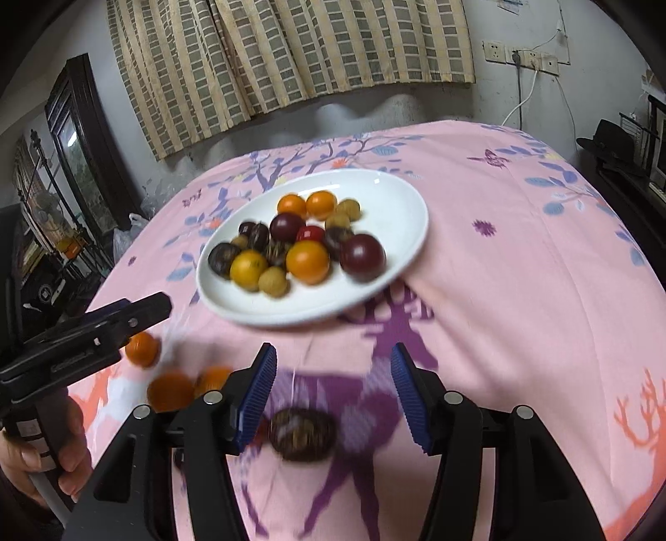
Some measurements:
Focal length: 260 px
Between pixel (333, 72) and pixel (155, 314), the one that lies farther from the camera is pixel (333, 72).
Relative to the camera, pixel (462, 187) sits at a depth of 291mm.
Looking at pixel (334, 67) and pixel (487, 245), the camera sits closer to pixel (487, 245).
